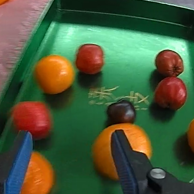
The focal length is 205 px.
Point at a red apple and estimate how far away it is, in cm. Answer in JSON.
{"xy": [31, 120], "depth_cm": 16.5}
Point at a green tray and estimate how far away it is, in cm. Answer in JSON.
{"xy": [130, 1], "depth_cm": 26.7}
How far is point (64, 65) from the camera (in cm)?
19.4
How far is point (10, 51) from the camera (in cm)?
24.4
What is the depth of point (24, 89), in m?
0.216
